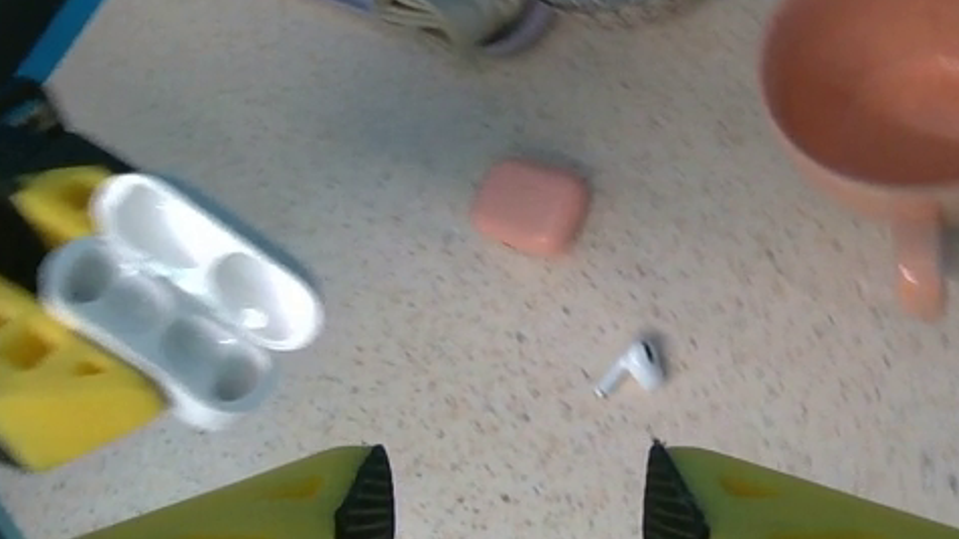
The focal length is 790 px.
Q1. If the open case located at (x=180, y=305) stays perfectly still, does the gripper have to move to the right to line up with it?
A. No
B. Yes
A1. A

Q2. To reach the open case located at (x=180, y=305), does the closed salmon-pink case located at (x=529, y=206) need to go left or right, judging by the image?
A. left
B. right
A2. A

Q3. To reach the open case located at (x=180, y=305), which is stationary, would the closed salmon-pink case located at (x=529, y=206) move closer to the camera or farther from the camera?
A. farther
B. closer
A3. B

Q4. Which way in the image, up or down, should the robot move the closed salmon-pink case located at (x=529, y=206) to put it at the open case located at (x=180, y=305)?
A. up
B. down
A4. B

